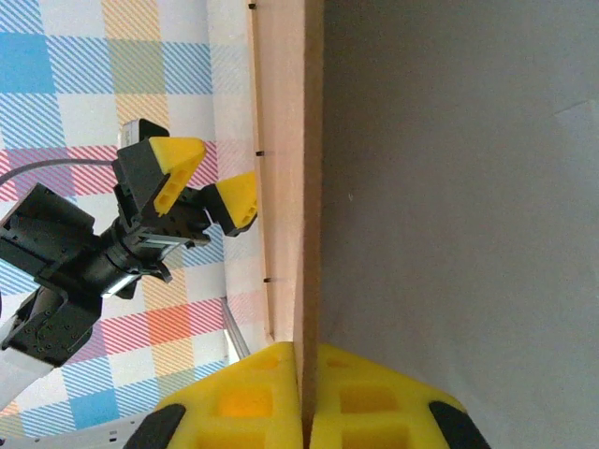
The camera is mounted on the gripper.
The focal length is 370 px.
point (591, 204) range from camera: 0.113 m.
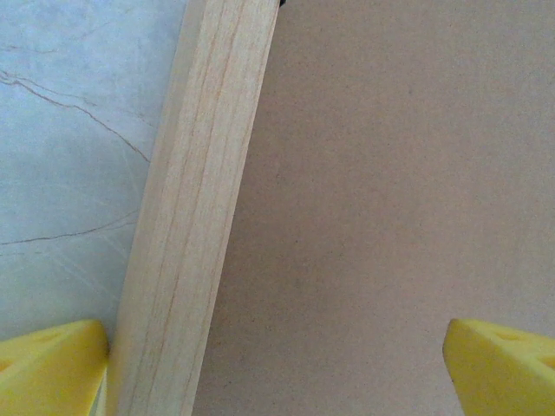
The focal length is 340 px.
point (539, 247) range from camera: 0.207 m.
